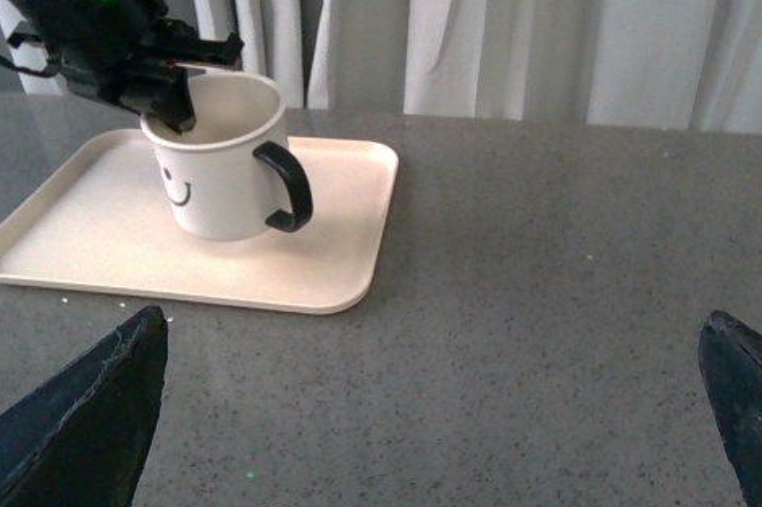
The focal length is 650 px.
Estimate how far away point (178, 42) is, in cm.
38.2
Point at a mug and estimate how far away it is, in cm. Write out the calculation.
Pixel: (231, 176)
Endpoints: (163, 180), (286, 141)
Size in pixels = √((286 - 163)² + (180 - 141)²) = 129 px
Real size ≈ 8.6 cm
Distance from the camera = focal length · real size / size in pixels = 650 · 8.6 / 129 = 43.3 cm
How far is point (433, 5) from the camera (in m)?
0.59
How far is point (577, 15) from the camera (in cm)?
61.7
